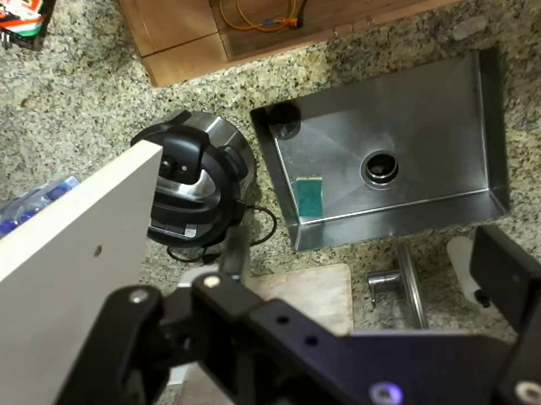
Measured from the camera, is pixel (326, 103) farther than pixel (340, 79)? Yes
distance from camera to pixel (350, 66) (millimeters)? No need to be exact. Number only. 838
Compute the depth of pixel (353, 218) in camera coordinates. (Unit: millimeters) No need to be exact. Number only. 1150
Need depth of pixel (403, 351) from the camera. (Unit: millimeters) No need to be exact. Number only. 90
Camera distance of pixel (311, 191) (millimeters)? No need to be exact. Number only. 1142
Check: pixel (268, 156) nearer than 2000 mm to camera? Yes
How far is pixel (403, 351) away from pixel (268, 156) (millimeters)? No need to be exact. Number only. 939
